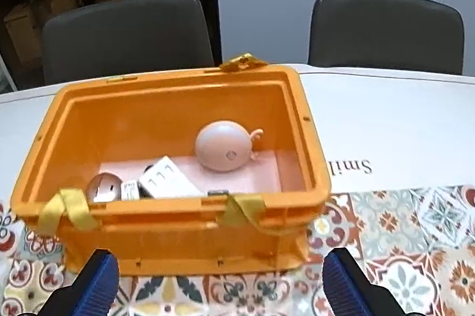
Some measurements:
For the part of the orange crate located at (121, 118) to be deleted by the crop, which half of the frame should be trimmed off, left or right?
Left.
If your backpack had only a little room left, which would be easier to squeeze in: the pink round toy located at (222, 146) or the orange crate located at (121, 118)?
The pink round toy.
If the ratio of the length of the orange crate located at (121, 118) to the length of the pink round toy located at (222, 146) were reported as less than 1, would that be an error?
Yes.
